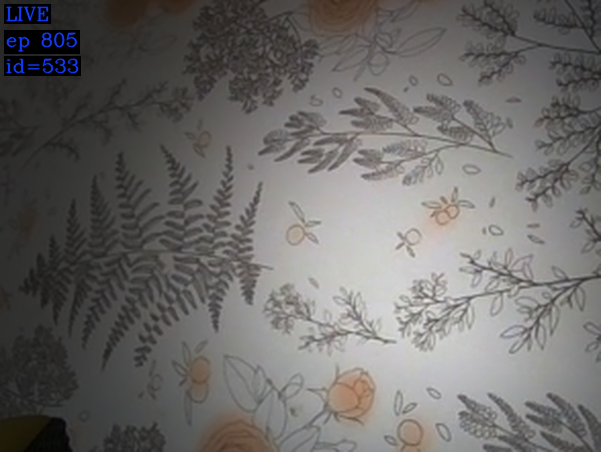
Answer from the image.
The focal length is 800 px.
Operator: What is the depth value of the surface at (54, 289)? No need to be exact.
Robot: 396 millimetres
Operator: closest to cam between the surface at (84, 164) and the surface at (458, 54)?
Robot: the surface at (458, 54)
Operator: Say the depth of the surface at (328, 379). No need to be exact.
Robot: 286 millimetres
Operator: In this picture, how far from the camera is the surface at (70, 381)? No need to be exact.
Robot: 371 millimetres
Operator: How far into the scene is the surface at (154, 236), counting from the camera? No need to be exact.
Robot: 360 millimetres
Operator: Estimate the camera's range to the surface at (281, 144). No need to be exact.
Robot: 326 millimetres
